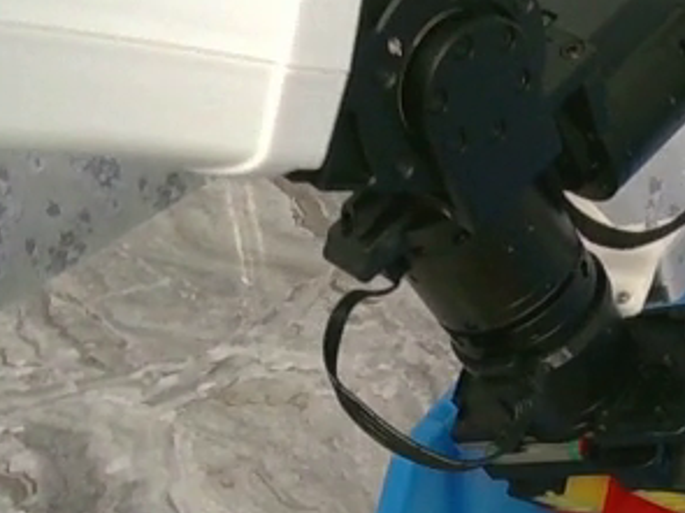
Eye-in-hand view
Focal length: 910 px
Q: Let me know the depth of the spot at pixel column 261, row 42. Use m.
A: Its depth is about 0.191 m.
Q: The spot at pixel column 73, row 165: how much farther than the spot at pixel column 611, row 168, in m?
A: Approximately 0.479 m.
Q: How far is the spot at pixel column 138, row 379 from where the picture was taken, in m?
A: That's 0.593 m.
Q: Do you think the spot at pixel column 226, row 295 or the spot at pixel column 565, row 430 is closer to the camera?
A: Closer: the spot at pixel column 565, row 430
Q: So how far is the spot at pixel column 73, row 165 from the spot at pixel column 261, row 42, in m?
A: It's about 0.600 m.
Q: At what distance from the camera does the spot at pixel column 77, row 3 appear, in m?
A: That's 0.172 m.
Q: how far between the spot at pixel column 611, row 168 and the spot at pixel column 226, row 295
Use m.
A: Looks like 0.418 m.
